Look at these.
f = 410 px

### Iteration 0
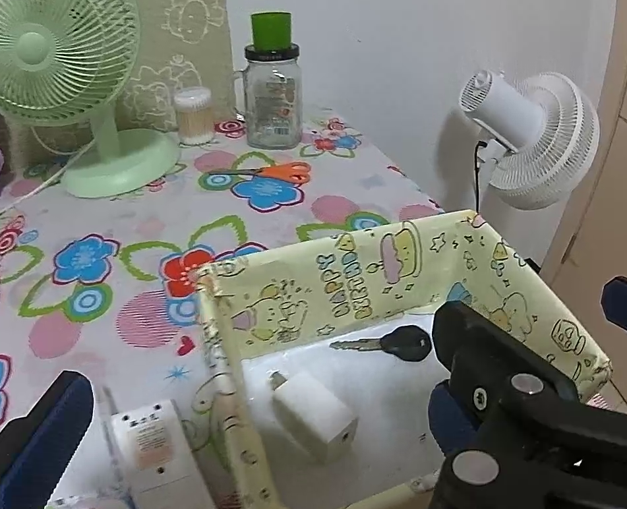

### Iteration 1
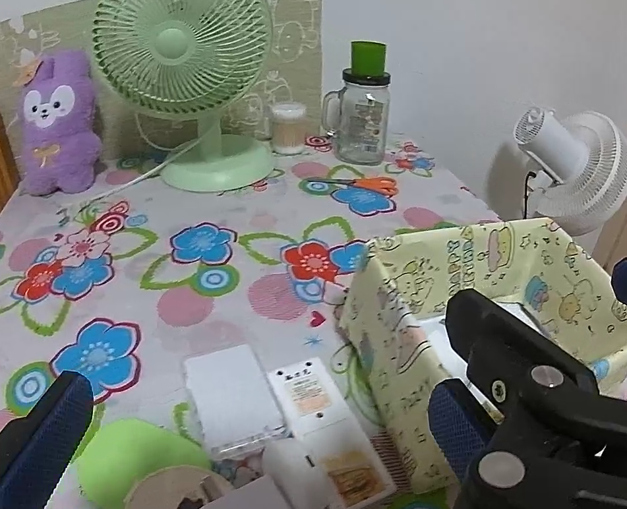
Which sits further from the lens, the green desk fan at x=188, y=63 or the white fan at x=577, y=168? white fan
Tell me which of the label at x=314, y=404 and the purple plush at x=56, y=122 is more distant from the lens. purple plush
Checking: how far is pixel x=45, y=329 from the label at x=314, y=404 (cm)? 26.0
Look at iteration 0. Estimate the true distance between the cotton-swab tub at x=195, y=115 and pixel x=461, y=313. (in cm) 52.5
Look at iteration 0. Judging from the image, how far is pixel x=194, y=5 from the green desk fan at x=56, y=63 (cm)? 28.5
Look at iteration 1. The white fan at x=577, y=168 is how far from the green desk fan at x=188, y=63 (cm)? 75.5
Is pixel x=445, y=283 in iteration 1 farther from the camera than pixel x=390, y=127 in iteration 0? no
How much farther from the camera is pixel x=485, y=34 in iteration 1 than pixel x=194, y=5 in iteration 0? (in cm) 18.8
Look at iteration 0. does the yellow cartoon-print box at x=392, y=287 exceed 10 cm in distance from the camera yes
